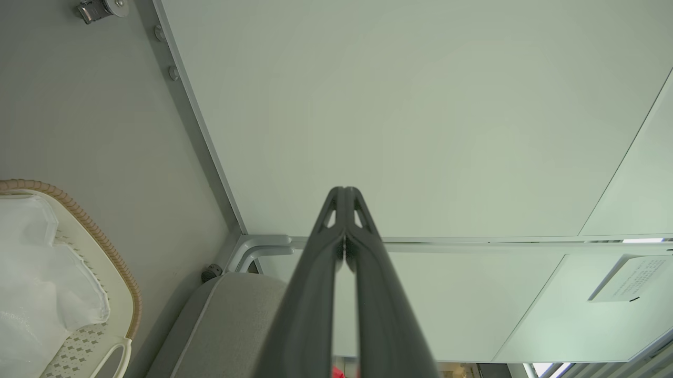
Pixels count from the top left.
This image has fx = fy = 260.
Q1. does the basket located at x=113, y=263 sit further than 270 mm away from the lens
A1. yes

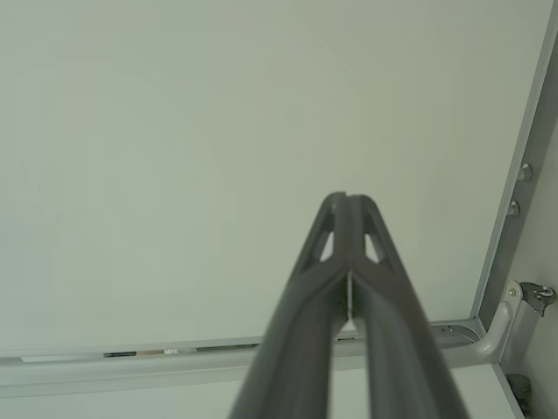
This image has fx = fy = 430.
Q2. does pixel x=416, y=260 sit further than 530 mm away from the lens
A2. yes

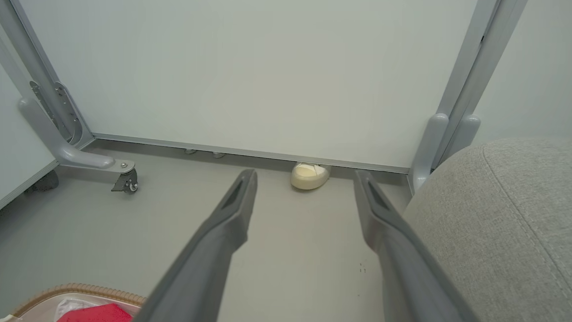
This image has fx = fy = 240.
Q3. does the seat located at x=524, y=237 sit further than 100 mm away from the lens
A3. yes

